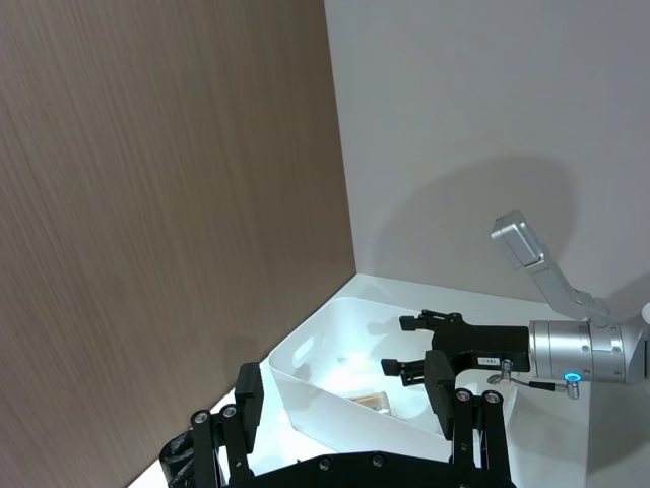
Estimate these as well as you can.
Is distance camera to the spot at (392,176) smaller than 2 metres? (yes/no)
Yes.
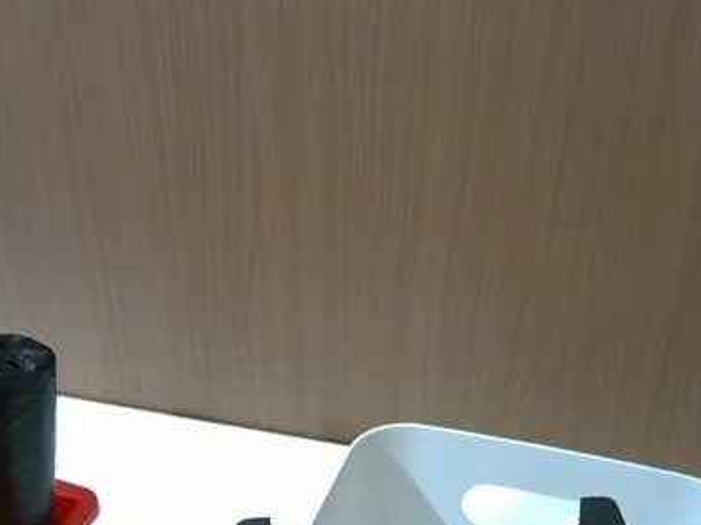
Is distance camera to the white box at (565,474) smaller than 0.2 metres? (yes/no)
No.
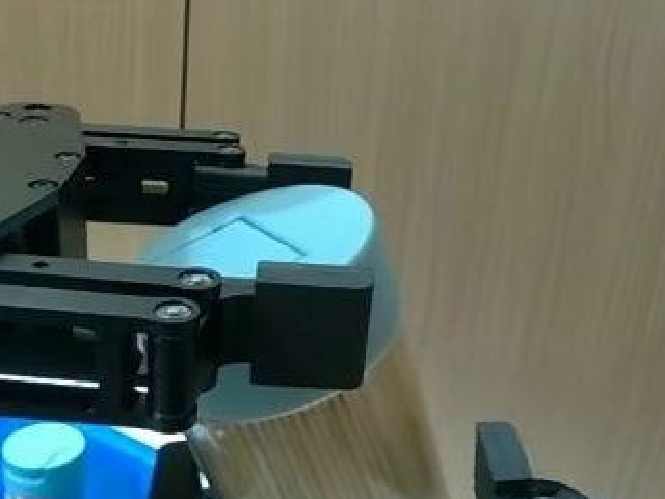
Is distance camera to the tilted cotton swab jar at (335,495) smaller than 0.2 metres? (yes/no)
Yes.
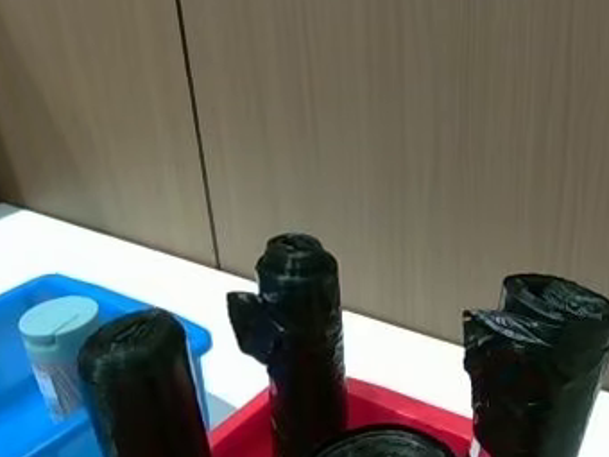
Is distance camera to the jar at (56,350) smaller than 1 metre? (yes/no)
Yes.
